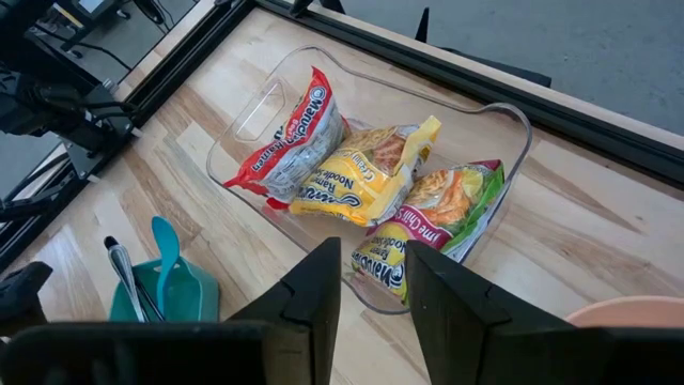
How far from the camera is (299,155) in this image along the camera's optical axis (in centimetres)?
32.4

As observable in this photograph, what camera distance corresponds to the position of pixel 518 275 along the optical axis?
0.945 feet

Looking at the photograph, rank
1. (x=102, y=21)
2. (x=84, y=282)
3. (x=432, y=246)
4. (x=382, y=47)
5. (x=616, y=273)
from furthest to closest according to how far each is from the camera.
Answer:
(x=102, y=21) > (x=84, y=282) > (x=382, y=47) > (x=616, y=273) > (x=432, y=246)

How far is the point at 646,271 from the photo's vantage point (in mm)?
256

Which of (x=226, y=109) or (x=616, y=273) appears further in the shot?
(x=226, y=109)

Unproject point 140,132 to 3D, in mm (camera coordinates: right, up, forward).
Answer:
(-351, 107, 600)

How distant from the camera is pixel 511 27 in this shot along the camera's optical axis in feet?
4.739

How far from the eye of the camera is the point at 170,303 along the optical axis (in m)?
0.377

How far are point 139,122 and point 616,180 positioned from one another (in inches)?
26.93

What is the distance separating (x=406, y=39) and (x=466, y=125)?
6.15 inches

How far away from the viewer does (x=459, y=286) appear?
2.82 inches

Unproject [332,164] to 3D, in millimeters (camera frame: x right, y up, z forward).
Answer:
(-9, 27, 325)

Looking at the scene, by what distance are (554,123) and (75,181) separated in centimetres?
71.5

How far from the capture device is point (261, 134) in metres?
0.487

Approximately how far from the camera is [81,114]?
554 millimetres

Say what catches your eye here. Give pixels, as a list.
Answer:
- clear container (462, 131)

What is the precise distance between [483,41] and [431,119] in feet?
4.668

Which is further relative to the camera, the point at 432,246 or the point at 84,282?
the point at 84,282
